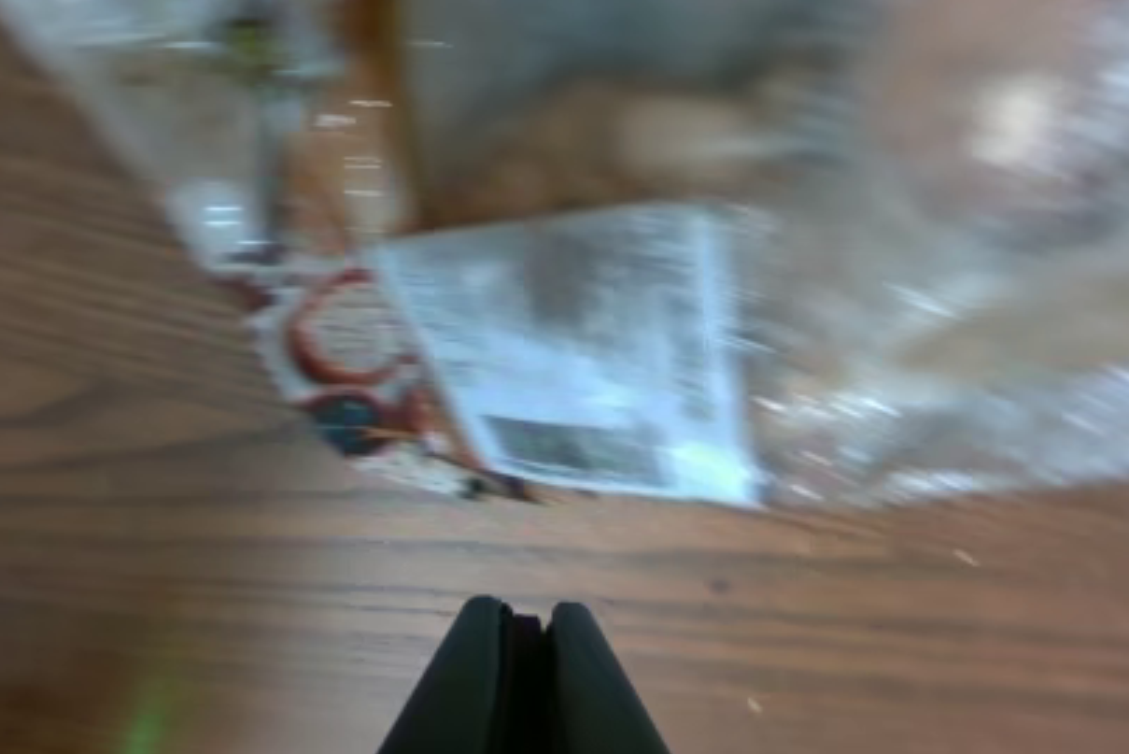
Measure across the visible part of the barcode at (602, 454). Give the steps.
Actual size: about 2.2 cm
Edge pixels: (500, 444), (659, 461)
Apparent size = sqrt((659 - 500)^2 + (461 - 444)^2) = 160 px
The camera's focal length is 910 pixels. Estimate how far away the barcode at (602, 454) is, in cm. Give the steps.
Distance = focal length * actual size / apparent size = 910 * 2.2 / 160 = 12.5 cm
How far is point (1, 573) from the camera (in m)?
0.19
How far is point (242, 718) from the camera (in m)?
0.22
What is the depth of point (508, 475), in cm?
13.6
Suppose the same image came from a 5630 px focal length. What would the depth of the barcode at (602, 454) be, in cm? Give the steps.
Distance = focal length * actual size / apparent size = 5630 * 2.2 / 160 = 77.4 cm
